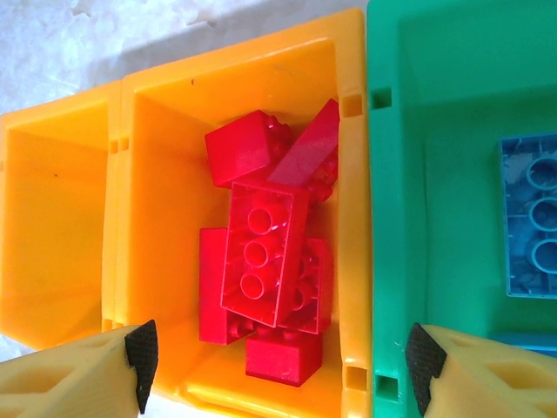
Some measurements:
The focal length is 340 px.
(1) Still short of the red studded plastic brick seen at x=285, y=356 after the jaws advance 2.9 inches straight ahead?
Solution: No
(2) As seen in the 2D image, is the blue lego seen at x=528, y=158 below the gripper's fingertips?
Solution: No
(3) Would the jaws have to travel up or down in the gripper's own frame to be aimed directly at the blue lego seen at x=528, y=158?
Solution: up
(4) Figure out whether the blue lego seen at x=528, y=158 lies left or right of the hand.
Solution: right
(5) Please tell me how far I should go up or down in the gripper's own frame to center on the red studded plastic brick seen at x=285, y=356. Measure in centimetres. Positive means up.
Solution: -7
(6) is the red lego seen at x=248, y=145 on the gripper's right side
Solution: No
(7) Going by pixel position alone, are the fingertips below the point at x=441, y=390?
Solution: No
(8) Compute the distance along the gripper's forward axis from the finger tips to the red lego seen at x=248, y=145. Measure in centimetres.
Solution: 11
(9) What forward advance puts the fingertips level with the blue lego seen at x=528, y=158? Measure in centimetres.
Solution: 6
